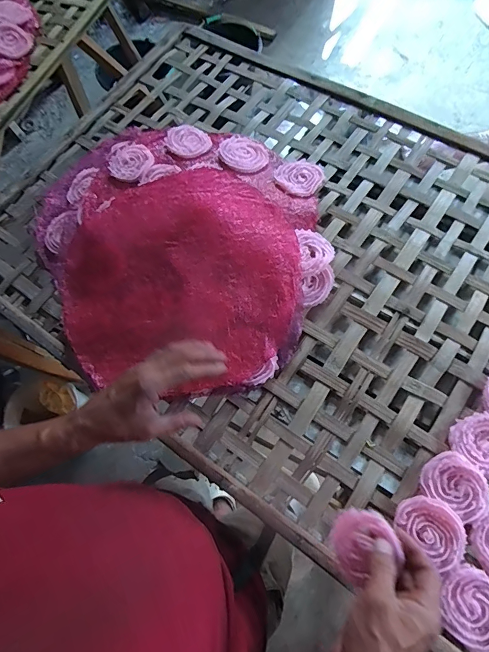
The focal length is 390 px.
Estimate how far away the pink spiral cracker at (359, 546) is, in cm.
40.0
